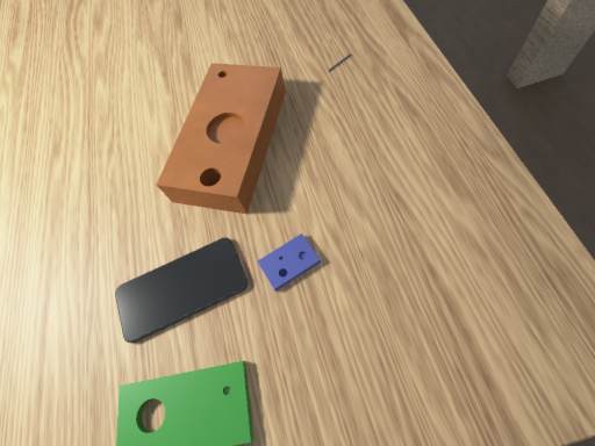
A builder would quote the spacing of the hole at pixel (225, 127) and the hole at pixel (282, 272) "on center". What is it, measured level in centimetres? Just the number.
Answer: 20.5
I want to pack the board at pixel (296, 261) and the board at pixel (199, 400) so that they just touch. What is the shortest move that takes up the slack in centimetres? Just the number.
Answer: 8.1
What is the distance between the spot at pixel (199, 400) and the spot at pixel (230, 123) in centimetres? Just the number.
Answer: 33.7
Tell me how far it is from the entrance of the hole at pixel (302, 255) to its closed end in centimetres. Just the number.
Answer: 0.4
